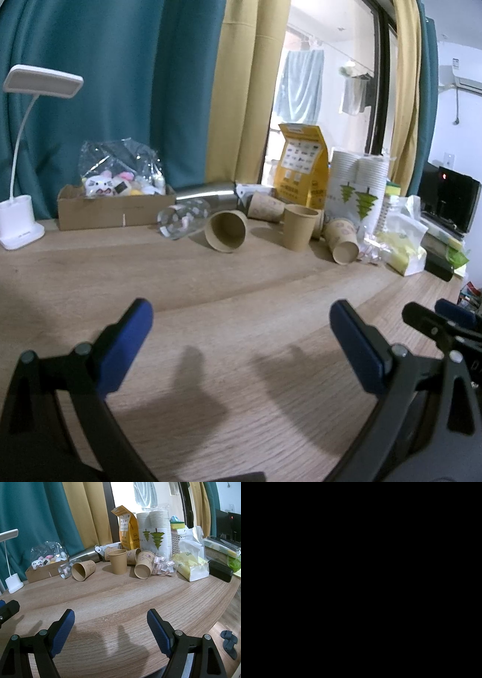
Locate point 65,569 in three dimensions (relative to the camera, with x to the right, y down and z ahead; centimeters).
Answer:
(-22.6, -4.3, 41.9)

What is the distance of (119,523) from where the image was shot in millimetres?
538

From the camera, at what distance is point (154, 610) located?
110 millimetres

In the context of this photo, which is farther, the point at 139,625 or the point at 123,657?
the point at 139,625

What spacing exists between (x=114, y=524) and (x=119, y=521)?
123mm

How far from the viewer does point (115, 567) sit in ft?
1.273

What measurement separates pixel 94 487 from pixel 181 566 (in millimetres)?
535

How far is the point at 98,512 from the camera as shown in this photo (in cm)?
48.6

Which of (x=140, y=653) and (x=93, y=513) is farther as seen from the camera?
(x=93, y=513)

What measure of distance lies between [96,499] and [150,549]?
0.374m

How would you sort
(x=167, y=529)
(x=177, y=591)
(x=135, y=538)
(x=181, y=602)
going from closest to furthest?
1. (x=181, y=602)
2. (x=177, y=591)
3. (x=167, y=529)
4. (x=135, y=538)

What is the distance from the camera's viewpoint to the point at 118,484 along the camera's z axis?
44.96 inches

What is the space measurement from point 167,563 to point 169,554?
7.4 centimetres

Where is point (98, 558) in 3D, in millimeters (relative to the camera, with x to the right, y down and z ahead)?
(-111, -109, 545)

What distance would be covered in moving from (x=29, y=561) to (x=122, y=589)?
57.8cm

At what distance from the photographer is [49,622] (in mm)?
217

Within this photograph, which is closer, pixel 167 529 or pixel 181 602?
pixel 181 602

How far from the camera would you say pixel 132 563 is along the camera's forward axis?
0.446m

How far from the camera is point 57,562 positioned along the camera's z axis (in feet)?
1.555

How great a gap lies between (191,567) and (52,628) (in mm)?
341

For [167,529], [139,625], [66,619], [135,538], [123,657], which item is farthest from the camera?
[135,538]

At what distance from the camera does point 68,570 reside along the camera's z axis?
42.5 cm

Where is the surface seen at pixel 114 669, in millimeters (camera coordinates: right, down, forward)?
(-6, 132, 126)
